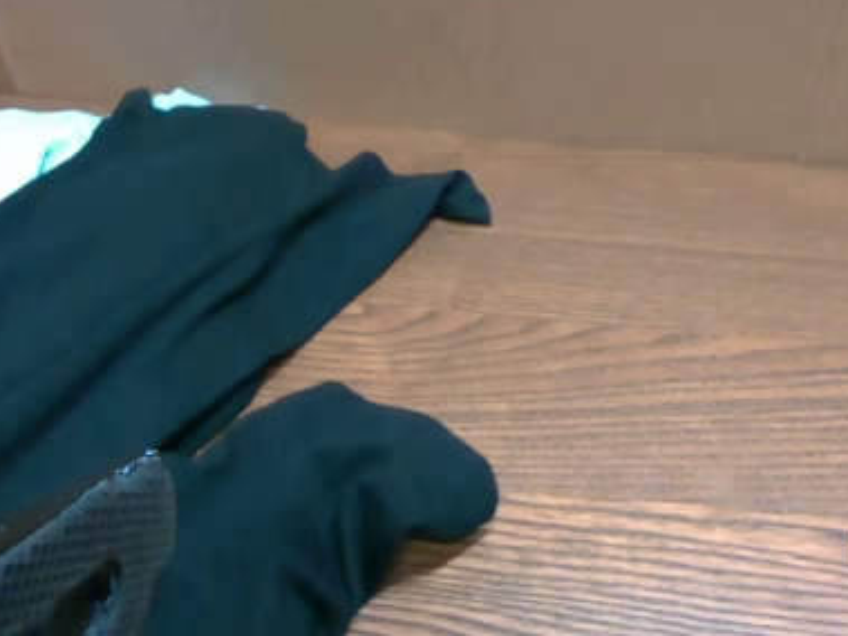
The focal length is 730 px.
> can u tell if the black cloth near (63, 345) is left or right of gripper
1: left
2: right
1
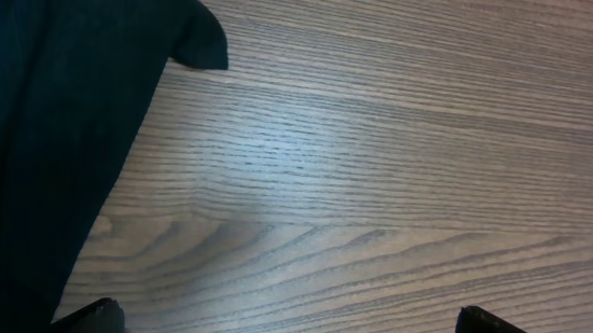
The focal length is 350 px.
> can u tell if the black cloth near (56, 60) is left or right of gripper
1: left
2: right
1
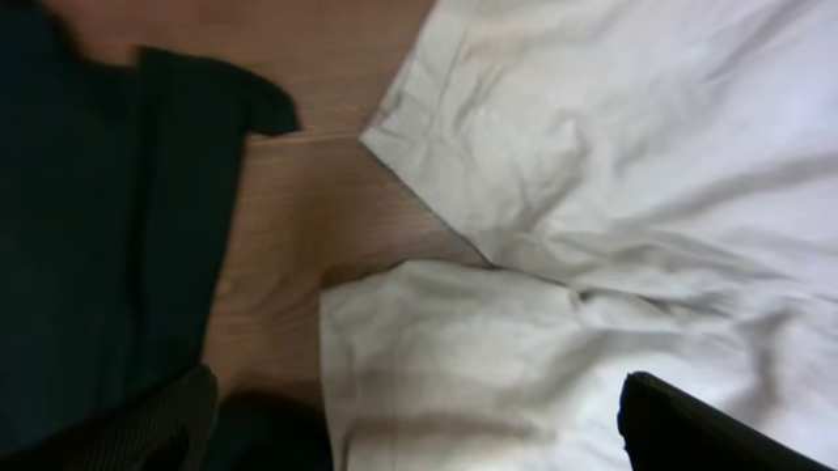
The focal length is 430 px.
> can u tell if the black cloth near (123, 136) is left or right of gripper
1: left
2: right
1
